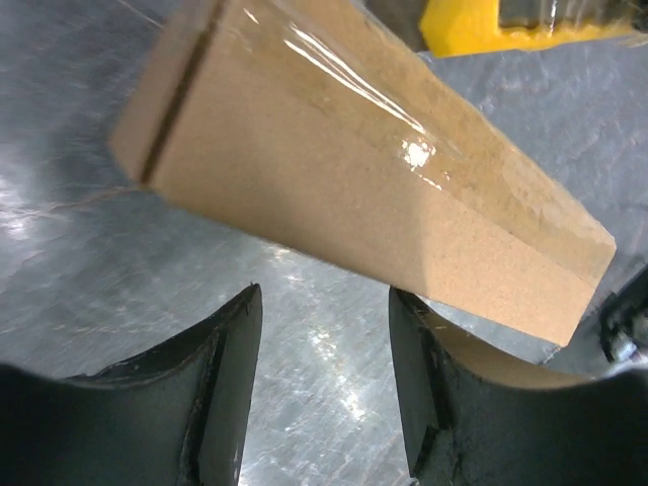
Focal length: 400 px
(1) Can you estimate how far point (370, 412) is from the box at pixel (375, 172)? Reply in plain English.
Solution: It's about 8.2 inches.
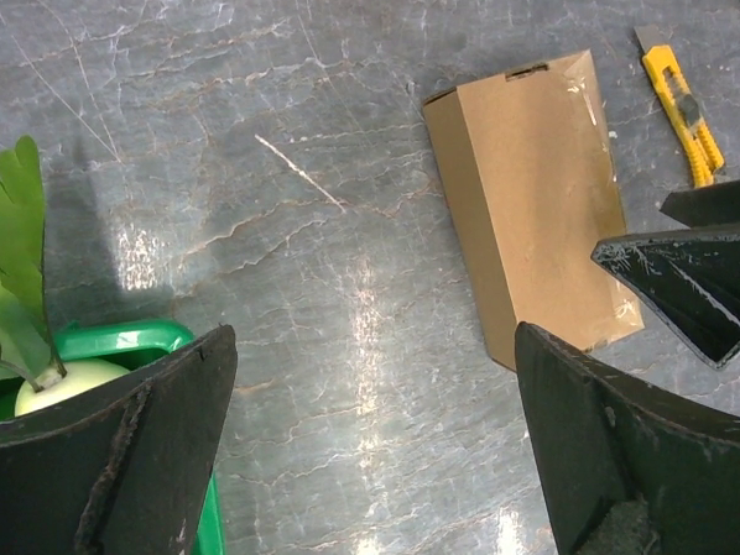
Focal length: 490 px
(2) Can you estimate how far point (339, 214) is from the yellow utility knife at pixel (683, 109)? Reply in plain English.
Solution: It's about 10.7 inches.
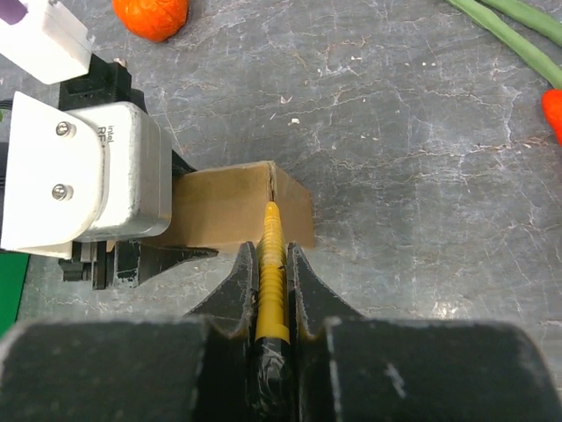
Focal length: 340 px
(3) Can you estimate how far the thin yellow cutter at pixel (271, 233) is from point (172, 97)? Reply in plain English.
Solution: It's about 10.9 inches.
